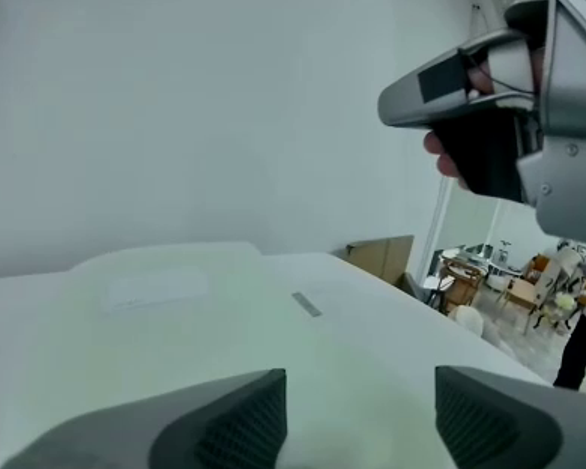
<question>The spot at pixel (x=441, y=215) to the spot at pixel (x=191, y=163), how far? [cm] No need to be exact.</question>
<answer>141 cm</answer>
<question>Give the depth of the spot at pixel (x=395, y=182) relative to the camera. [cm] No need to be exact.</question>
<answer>94 cm</answer>
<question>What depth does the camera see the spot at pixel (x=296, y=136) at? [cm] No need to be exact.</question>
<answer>63 cm</answer>
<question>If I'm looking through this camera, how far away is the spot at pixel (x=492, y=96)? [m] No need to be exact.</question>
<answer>0.08 m</answer>
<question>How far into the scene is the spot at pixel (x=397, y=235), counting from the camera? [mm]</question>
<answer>1070 mm</answer>
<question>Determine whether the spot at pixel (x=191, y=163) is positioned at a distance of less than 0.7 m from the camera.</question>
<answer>yes</answer>
